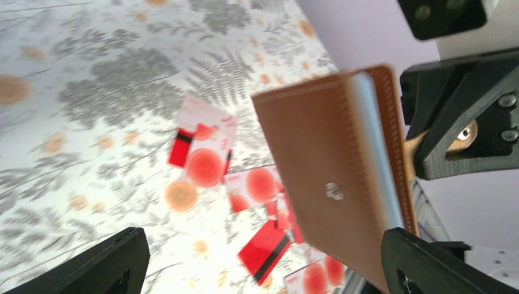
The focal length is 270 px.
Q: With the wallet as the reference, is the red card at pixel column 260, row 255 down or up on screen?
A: Down
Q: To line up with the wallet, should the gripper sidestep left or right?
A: Right
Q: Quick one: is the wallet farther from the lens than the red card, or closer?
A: Closer
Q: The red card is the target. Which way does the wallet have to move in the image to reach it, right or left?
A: Left
